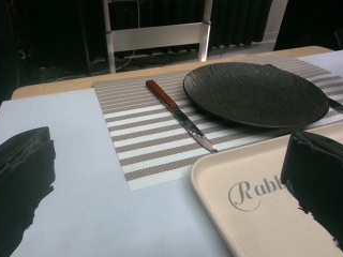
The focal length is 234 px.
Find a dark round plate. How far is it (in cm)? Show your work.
Pixel: (256, 92)
Opposite edges: (184, 89), (334, 102)
Size in the image = sqrt((334 - 184)^2 + (102 - 89)^2) = 151 px
Real size ≈ 24.0 cm
Depth = focal length * real size / size in the image = 234 * 24.0 / 151 = 37.2 cm
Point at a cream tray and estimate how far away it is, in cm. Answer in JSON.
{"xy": [250, 213], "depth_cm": 20.8}
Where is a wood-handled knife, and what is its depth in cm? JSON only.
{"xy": [179, 114], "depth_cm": 33.8}
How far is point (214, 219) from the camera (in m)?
0.20
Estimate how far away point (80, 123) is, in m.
0.33
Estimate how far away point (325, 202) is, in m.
0.07
